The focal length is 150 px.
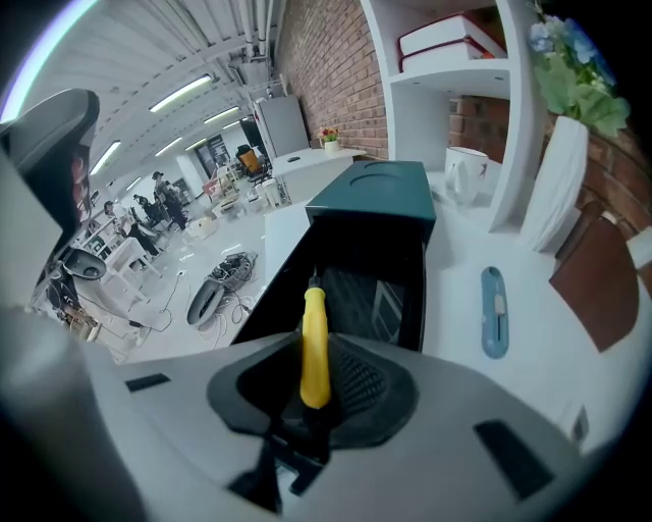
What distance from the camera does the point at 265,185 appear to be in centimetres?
223.5

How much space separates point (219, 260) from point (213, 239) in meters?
0.69

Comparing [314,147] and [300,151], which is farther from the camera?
[300,151]

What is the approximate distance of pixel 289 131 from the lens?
5.456 ft

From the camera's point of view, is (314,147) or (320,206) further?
(314,147)

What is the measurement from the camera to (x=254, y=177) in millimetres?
2912

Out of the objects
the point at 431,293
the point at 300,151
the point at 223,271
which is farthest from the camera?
the point at 300,151

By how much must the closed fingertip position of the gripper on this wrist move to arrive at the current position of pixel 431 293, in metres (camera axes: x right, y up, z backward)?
(0.131, 0.017, -0.033)

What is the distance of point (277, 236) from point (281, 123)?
2172mm

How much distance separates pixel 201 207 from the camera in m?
2.94

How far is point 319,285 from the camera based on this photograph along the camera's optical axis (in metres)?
0.14

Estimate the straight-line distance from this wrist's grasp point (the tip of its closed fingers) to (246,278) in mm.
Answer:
1396

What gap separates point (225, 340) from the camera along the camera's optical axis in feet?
3.14

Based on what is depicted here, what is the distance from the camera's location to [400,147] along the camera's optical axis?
0.995ft

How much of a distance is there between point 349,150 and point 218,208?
98.43 inches

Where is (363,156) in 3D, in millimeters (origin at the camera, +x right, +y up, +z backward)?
(333, 727, -937)

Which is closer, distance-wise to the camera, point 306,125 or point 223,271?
point 223,271

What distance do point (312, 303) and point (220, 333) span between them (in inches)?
49.32

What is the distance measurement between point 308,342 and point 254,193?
290.3cm

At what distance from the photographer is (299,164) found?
0.90 m

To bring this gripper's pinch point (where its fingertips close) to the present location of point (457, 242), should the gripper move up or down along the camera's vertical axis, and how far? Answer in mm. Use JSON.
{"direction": "up", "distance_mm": 79}

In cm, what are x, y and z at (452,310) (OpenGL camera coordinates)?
(13.8, -5.1, -12.1)

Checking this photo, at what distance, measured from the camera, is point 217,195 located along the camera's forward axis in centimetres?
287.1

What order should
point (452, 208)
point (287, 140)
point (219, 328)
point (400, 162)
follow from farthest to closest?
point (287, 140), point (219, 328), point (400, 162), point (452, 208)

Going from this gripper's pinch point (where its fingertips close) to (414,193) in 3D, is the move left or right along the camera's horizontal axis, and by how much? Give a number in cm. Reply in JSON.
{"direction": "right", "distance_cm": 12.8}

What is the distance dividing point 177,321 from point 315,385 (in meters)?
1.80

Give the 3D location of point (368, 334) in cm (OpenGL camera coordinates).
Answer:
(4.8, -6.9, -12.8)
